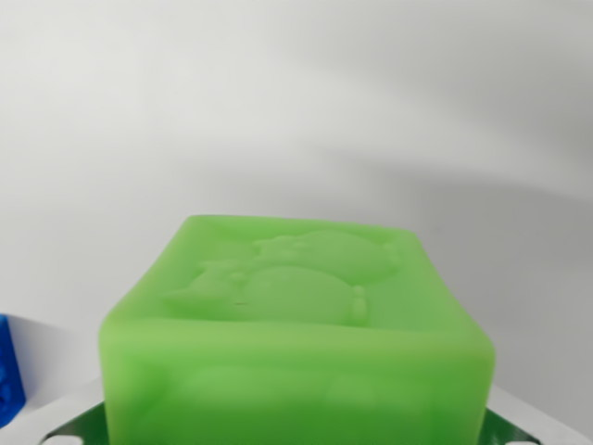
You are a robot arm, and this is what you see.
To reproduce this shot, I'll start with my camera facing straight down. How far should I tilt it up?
about 17°
